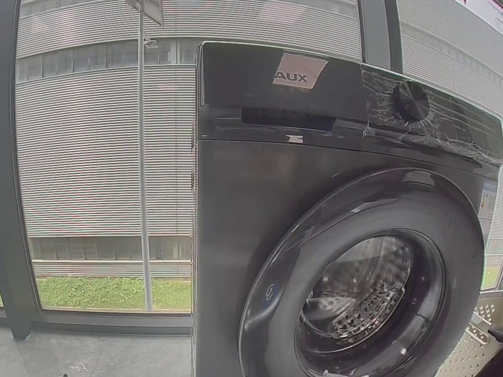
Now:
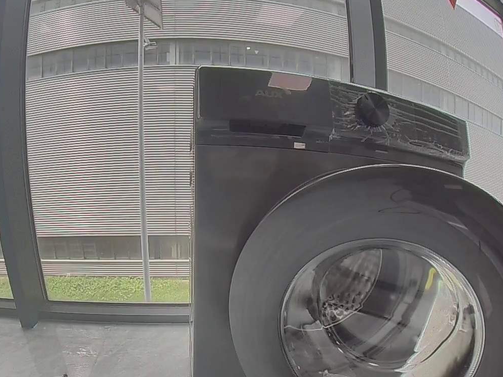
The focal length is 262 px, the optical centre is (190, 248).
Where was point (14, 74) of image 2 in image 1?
[2, 72]
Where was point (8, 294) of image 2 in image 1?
[0, 301]
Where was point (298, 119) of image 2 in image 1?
[323, 109]
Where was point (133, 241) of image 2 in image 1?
[134, 241]
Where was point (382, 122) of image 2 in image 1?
[422, 117]
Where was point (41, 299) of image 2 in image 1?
[33, 307]
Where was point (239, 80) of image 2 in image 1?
[251, 60]
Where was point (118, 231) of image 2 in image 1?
[119, 231]
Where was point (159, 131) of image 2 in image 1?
[160, 131]
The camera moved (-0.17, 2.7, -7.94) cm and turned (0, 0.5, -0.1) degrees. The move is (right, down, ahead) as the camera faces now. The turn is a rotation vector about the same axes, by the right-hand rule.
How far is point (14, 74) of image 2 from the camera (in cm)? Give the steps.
Same point in image 1: (2, 72)
Lens distortion: too large to triangulate
Depth ≈ 81.1 cm
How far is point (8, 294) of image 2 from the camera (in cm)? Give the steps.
Same point in image 1: (0, 301)
Lens distortion: too large to triangulate
Depth ≈ 118.3 cm
